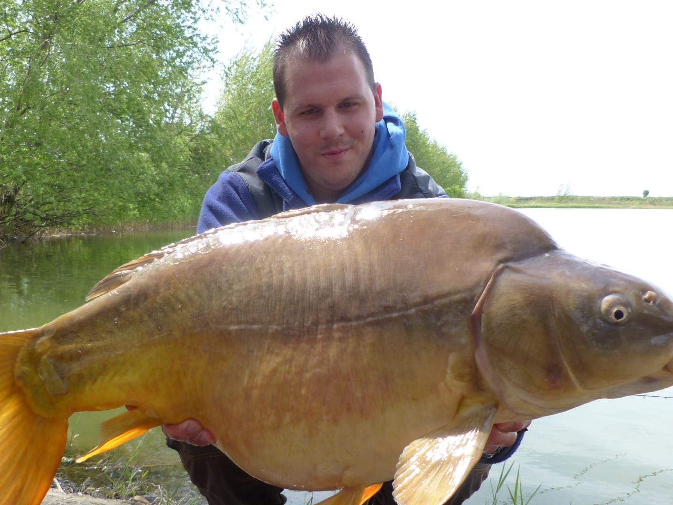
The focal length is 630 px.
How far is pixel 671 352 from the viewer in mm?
1174

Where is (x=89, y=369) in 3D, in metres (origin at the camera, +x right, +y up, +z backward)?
(-0.55, -0.26, -1.36)

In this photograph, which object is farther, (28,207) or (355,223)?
(28,207)

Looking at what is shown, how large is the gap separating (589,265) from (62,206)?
11.4 metres

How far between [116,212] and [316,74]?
34.1 ft

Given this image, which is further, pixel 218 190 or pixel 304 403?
pixel 218 190

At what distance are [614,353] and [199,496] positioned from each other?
211cm

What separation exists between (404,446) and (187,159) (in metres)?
12.7

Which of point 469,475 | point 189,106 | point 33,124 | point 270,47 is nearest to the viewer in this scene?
point 469,475

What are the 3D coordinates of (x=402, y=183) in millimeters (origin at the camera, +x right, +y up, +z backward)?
(233, 245, -2262)

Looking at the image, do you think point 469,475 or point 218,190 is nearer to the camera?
point 469,475

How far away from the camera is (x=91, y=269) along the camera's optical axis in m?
9.33

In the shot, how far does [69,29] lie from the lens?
33.7ft

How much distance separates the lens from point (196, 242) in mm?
1455

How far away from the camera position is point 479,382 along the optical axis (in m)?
1.23

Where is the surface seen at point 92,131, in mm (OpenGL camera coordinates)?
(-4136, 2048, -10517)

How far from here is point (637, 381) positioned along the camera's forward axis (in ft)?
3.96

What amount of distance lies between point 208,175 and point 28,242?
4.24 meters

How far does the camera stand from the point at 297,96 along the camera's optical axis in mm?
2156

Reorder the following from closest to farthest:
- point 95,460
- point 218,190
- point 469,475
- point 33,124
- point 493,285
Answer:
point 493,285 → point 469,475 → point 218,190 → point 95,460 → point 33,124

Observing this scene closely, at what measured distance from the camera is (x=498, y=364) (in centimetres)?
121

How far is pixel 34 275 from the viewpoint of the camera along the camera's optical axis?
27.7 feet

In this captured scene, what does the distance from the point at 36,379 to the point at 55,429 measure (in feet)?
0.41
